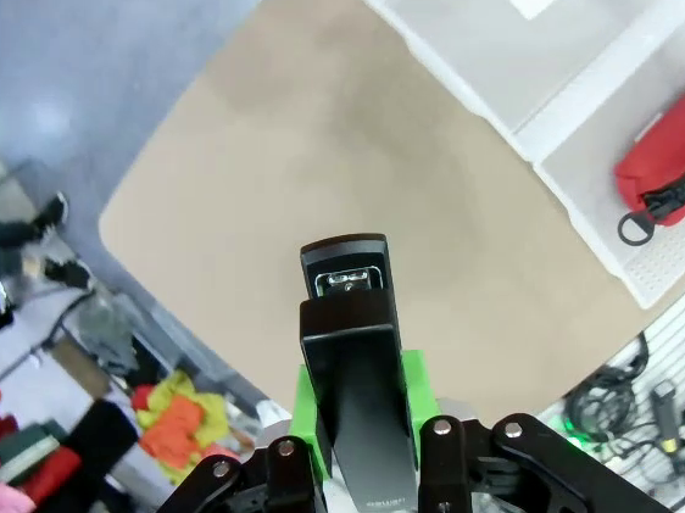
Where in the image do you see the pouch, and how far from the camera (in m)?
[681, 143], 0.336 m

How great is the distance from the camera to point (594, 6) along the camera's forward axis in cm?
35.9

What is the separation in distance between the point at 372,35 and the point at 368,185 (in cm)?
15.7

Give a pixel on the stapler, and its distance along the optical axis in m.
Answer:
(346, 314), 0.117 m

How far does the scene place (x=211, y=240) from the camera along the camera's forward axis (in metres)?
0.505

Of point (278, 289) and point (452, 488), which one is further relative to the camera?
point (278, 289)

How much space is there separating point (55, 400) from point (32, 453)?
1.172 metres

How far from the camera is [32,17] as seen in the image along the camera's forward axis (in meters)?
1.231

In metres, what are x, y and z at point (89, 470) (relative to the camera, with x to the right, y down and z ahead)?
(-0.798, 0.670, 1.117)

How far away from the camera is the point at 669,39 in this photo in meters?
0.353

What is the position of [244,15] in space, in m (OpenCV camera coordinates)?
(-0.297, -0.722, 1.172)

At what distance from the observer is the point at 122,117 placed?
1.329 meters

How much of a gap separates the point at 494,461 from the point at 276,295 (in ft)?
1.444

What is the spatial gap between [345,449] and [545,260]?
0.410 m

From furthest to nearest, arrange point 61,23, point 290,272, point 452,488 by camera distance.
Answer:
point 61,23, point 290,272, point 452,488

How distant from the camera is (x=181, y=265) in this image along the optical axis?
52.0cm

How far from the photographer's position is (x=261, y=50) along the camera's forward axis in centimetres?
42.3

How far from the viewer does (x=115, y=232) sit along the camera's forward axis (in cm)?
51.6

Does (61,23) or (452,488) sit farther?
(61,23)
